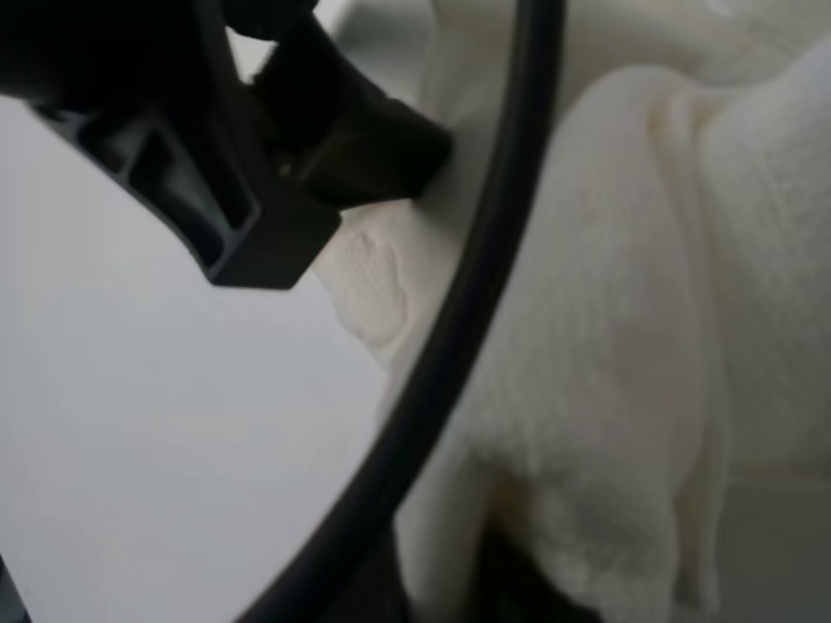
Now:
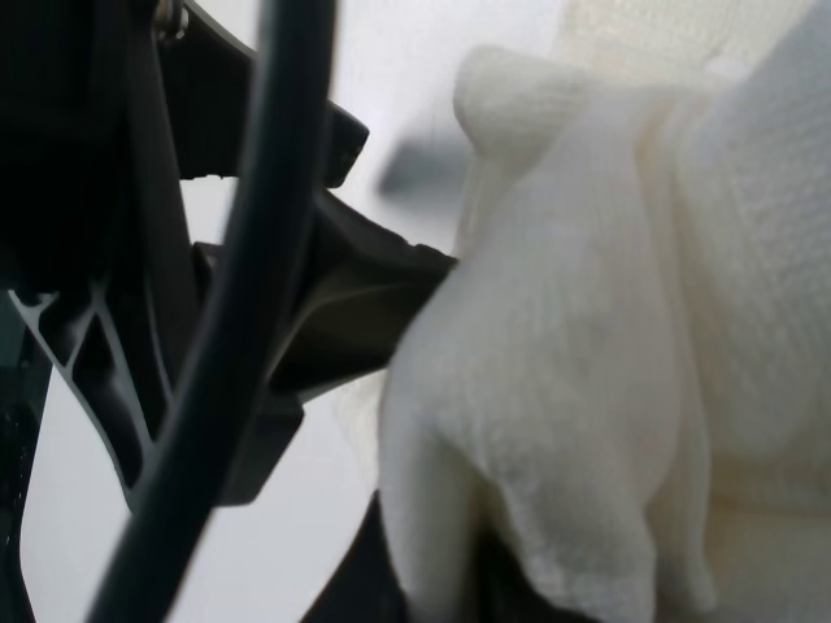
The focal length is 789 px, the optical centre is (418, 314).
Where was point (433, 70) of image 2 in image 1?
out of view
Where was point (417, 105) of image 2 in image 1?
out of view
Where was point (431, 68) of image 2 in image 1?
out of view
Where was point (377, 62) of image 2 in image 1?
out of view
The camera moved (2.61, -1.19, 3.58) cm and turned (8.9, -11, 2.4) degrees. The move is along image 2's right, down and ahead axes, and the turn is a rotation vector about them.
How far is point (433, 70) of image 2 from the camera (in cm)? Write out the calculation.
Same point in image 1: out of view, so can't triangulate
Depth by eye: about 19.1 cm
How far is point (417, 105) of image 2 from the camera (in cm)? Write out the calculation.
Same point in image 1: out of view, so can't triangulate
Depth by eye: about 19.5 cm
